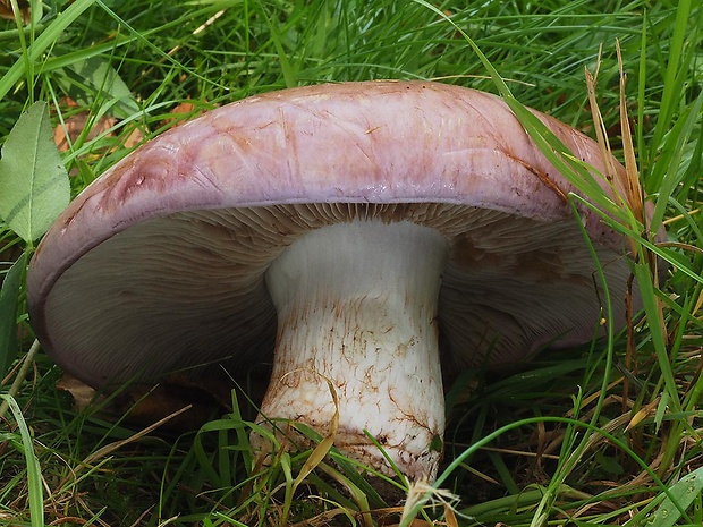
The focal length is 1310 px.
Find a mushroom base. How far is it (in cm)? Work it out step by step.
Location: (361, 341)
Opposite edges: (349, 223), (377, 468)
Size in the image = √((377 − 349)² + (468 − 223)²) = 247 px
Real size ≈ 4.8 cm
Depth = focal length × real size ÷ size in the image = 1310 × 4.8 ÷ 247 = 25.5 cm
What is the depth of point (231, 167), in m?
0.21
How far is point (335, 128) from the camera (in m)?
0.22
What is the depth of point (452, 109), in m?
0.22
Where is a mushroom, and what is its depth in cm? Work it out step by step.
Location: (331, 258)
Opposite edges: (32, 277), (621, 240)
Size in the image = √((621 − 32)² + (277 − 240)²) = 590 px
Real size ≈ 11.4 cm
Depth = focal length × real size ÷ size in the image = 1310 × 11.4 ÷ 590 = 25.3 cm
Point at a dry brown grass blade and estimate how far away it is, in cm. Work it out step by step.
Location: (629, 154)
Opposite edges: (616, 41), (645, 227)
Size in the image = √((645 − 616)² + (227 − 41)²) = 188 px
Real size ≈ 3.5 cm
Depth = focal length × real size ÷ size in the image = 1310 × 3.5 ÷ 188 = 24.4 cm
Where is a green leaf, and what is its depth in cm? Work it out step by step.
Location: (98, 86)
Opposite edges: (64, 68), (138, 109)
Size in the image = √((138 − 64)² + (109 − 68)²) = 85 px
Real size ≈ 2.3 cm
Depth = focal length × real size ÷ size in the image = 1310 × 2.3 ÷ 85 = 35.4 cm
